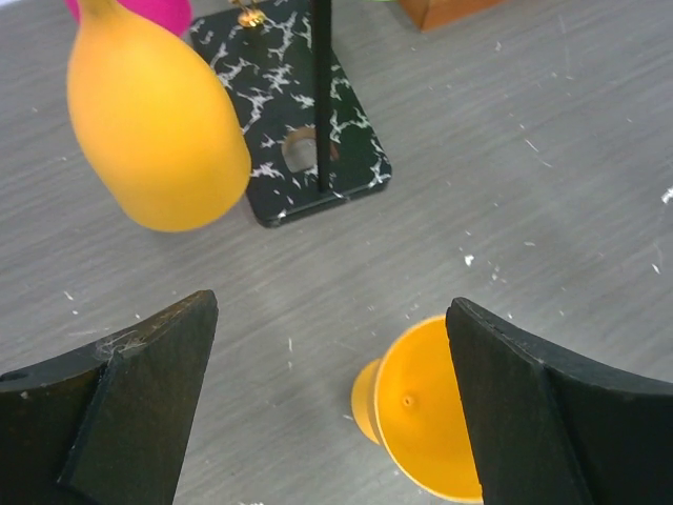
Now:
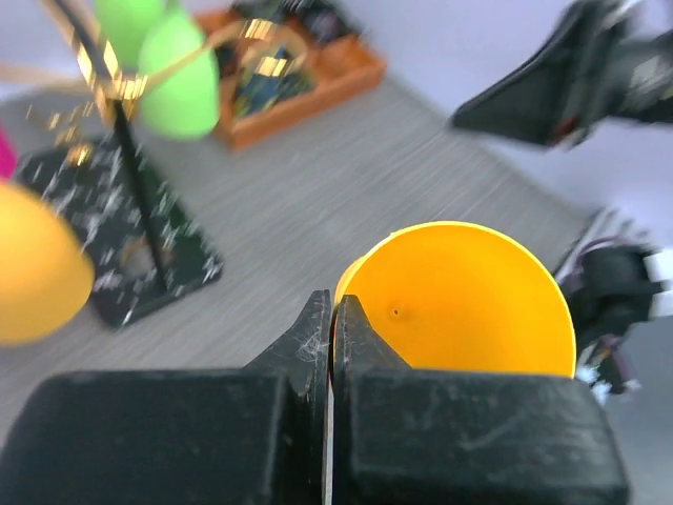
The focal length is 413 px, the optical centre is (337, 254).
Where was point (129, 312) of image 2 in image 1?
[282, 213]
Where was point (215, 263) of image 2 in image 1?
[380, 170]
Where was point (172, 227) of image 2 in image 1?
[338, 122]
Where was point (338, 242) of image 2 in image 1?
[535, 169]
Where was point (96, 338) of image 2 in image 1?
[248, 231]
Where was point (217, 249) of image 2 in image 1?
[385, 153]
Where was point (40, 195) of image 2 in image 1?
[208, 63]
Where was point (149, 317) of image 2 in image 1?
[303, 219]
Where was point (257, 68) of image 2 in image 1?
out of view
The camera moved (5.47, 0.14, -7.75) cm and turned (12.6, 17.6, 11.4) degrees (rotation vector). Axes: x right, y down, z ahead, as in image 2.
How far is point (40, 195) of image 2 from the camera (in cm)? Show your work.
In image 1: (208, 63)
Lens distortion: small
With the camera's turn undone = (208, 63) rotated by (-12.6, -17.6, -11.4) degrees = (33, 187)
Parallax in y = 187 - 195 = -8 px, too small to triangulate
Depth by eye: about 47.7 cm
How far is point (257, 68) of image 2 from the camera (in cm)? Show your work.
In image 1: out of view, so can't triangulate
Depth by eye: about 61.9 cm
